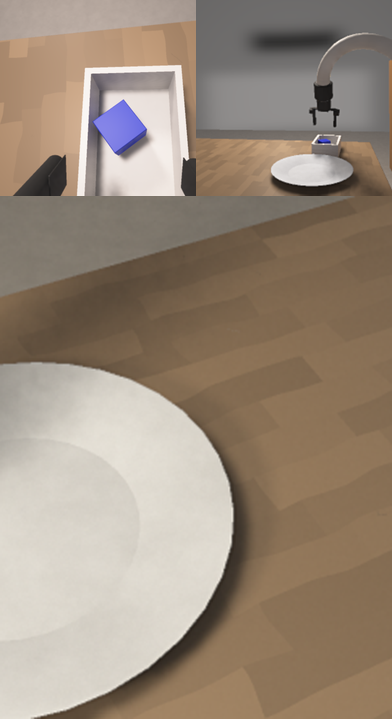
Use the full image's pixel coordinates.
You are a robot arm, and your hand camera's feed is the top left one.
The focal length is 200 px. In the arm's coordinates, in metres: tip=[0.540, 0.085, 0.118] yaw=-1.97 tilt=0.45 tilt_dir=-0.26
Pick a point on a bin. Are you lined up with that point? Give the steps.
Bin: pixel (145, 162)
Where the gripper would land: (131, 169)
Error right in the picture ≈ 0.017 m
Error up in the picture ≈ 0.008 m
Picture right, in the arm's axes = (cos(yaw), sin(yaw)) = (cos(-1.97), sin(-1.97)) = (-0.389, -0.921)
Picture up, in the arm's axes = (-sin(yaw), cos(yaw)) = (0.921, -0.389)
Move = error right · picture right + error up · picture up = 0.017 · (-0.389, -0.921) + 0.008 · (0.921, -0.389) = (0.001, -0.019) m
Goal = tip + move = (0.540, 0.085) + (0.001, -0.019) = (0.541, 0.066) m
Distance to move = √(0.001² + (-0.019)²) = 0.019 m
Lined up (within 0.02 m)? 0.019 < 0.02, so yes
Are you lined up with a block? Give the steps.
Block: pixel (120, 127)
Where the gripper would land: (131, 169)
Error right in the picture ≈ -0.010 m
Error up in the picture ≈ 0.041 m
Picture right, in the arm's axes = (cos(yaw), sin(yaw)) = (cos(-1.97), sin(-1.97)) = (-0.389, -0.921)
Picture up, in the arm's axes = (-sin(yaw), cos(yaw)) = (0.921, -0.389)
Move = error right · picture right + error up · picture up = -0.010 · (-0.389, -0.921) + 0.041 · (0.921, -0.389) = (0.042, -0.007) m
Goal = tip + move = (0.540, 0.085) + (0.042, -0.007) = (0.582, 0.078) m
Distance to move = √(0.042² + (-0.007)²) = 0.043 m
Lined up (within 0.02 m)? 0.043 ≥ 0.02, so no
